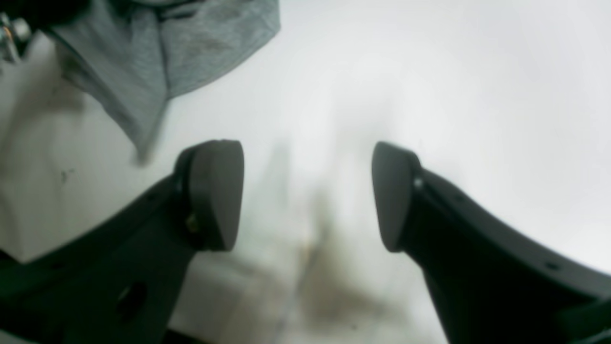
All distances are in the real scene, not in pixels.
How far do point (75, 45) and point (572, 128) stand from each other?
44.3cm

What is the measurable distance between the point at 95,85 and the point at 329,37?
27.3 centimetres

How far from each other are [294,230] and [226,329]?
90 millimetres

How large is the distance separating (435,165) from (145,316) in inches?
7.25

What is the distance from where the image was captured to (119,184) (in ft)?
0.87

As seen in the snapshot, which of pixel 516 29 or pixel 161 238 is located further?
pixel 516 29

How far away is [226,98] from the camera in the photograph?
255 millimetres

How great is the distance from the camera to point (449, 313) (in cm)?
7.0

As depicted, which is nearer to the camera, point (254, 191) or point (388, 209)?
point (388, 209)

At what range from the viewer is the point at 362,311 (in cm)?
17.4

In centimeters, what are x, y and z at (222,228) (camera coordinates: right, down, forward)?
(-2.7, 1.8, 8.6)

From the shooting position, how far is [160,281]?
0.07 m

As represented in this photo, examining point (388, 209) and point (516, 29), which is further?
point (516, 29)

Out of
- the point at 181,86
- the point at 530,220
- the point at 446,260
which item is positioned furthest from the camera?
the point at 181,86

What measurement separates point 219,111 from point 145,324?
0.711 feet

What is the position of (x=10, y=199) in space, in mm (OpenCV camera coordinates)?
(-356, 33, 308)

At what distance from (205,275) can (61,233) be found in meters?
0.18

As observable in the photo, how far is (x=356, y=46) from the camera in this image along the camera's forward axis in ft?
0.75

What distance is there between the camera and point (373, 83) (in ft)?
0.71

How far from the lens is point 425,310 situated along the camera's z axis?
0.16m

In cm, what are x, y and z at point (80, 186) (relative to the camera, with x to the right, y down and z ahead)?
(-24.3, 1.5, 28.0)

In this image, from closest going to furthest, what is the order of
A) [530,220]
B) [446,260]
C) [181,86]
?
[446,260]
[530,220]
[181,86]

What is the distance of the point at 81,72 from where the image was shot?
31.1 cm
